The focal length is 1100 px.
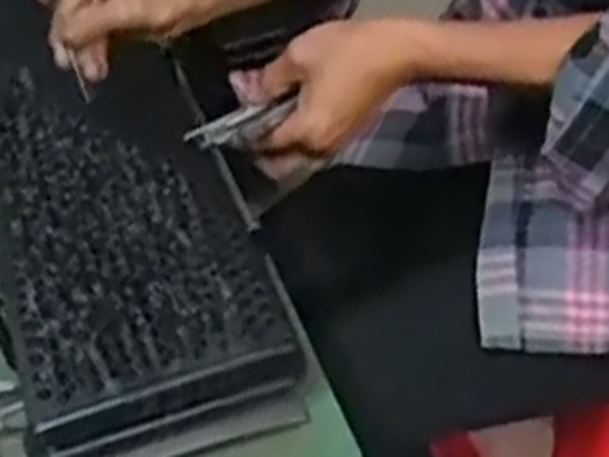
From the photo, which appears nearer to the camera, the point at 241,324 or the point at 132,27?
the point at 241,324

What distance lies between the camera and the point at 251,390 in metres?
0.606

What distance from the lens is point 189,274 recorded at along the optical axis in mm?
610

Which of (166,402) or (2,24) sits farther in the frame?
(2,24)

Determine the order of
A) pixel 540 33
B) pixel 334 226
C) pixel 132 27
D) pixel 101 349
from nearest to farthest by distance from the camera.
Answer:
pixel 101 349
pixel 540 33
pixel 132 27
pixel 334 226

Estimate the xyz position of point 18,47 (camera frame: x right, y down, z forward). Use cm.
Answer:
(-20.7, -13.1, 79.3)

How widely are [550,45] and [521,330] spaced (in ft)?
0.649

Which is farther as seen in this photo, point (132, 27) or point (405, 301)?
point (405, 301)

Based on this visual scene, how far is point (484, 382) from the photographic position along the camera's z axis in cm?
82.2

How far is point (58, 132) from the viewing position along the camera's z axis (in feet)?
2.324

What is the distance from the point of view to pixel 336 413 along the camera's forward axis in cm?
61.2

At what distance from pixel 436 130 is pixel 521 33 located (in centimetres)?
22.0

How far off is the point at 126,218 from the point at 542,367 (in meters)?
0.316

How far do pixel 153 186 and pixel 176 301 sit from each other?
9.4 cm

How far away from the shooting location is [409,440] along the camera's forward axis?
87.5 cm

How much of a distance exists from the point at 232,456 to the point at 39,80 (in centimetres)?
30.8

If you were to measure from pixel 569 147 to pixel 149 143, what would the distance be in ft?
0.850

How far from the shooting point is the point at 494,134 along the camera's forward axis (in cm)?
82.6

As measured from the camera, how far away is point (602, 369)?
0.762 metres

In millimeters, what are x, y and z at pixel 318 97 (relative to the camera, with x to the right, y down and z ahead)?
(9, -78, 653)

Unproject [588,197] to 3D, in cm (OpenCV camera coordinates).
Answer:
(17.5, -1.9, 67.5)

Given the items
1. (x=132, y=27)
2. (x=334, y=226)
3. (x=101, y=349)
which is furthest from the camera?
(x=334, y=226)

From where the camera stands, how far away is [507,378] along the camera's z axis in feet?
2.640
